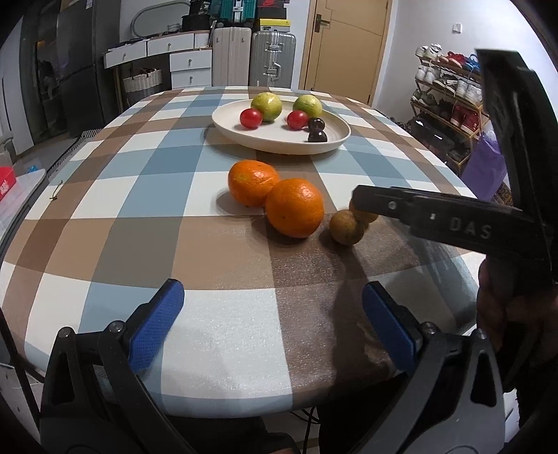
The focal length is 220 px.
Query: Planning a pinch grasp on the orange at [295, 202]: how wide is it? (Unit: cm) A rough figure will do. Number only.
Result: 4
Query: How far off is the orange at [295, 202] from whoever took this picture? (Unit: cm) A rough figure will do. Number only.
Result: 14
